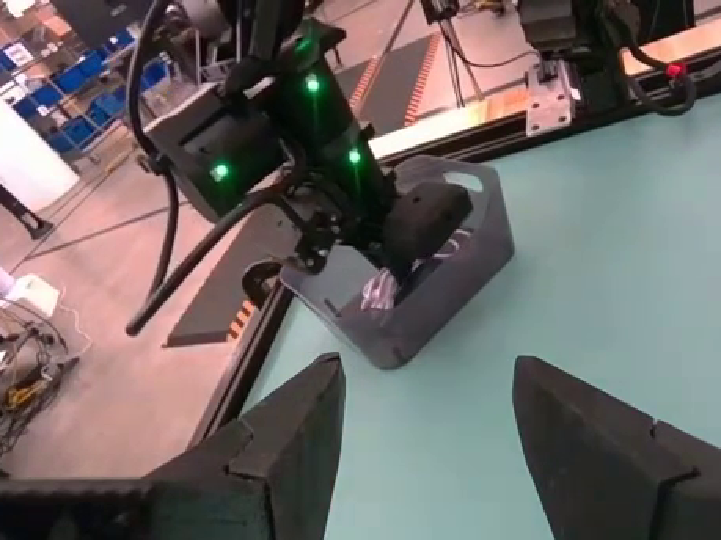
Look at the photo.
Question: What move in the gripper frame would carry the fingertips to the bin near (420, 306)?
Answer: 1.9 cm right, 10.7 cm down, 30.2 cm forward

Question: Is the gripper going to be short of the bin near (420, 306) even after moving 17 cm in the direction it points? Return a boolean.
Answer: true

